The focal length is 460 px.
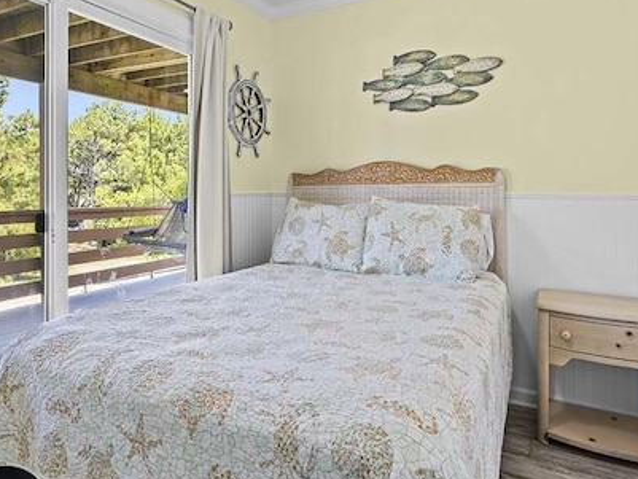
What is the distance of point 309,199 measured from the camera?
3359mm

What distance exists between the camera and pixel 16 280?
2.07 meters

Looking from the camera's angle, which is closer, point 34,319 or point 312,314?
point 312,314

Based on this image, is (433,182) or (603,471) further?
(433,182)

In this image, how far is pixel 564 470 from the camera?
2.10 metres

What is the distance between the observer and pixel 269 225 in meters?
3.55

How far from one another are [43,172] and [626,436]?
9.76 feet

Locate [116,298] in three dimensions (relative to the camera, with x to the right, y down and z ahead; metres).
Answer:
(-1.09, 0.31, 2.55)

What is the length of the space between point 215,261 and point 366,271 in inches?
36.5

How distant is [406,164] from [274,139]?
1103 millimetres

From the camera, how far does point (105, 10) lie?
2294mm

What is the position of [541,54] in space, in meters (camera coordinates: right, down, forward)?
(1.28, -1.06, 2.57)

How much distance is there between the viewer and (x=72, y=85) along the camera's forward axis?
87.3 inches

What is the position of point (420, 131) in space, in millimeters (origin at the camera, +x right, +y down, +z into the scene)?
(665, -710, 2957)

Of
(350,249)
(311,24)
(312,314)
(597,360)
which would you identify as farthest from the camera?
(311,24)

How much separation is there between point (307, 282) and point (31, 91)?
155 cm

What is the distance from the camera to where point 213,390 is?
3.70 ft

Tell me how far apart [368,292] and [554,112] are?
1522mm

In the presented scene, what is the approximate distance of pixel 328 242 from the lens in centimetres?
276

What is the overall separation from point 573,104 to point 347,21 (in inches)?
62.7

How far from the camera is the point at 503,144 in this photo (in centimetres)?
271

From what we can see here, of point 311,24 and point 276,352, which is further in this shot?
point 311,24

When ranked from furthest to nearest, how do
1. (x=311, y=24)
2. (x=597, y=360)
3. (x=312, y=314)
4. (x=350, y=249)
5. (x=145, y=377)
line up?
(x=311, y=24), (x=350, y=249), (x=597, y=360), (x=312, y=314), (x=145, y=377)
